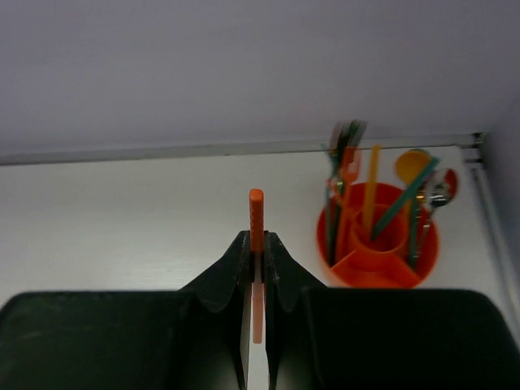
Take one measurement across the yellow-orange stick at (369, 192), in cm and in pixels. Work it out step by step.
Physical size ≈ 10.6 cm
Edges: (365, 231), (375, 145)
Size in the image = √((375 - 365)² + (231 - 145)²) = 87 px
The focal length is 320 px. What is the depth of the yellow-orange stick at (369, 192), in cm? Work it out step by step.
Depth = focal length × physical size / size in the image = 320 × 10.6 / 87 = 39.0 cm
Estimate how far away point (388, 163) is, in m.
0.544
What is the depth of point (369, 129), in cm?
56.2
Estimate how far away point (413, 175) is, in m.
0.373
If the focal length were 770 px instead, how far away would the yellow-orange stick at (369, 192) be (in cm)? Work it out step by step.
Depth = focal length × physical size / size in the image = 770 × 10.6 / 87 = 93.8 cm
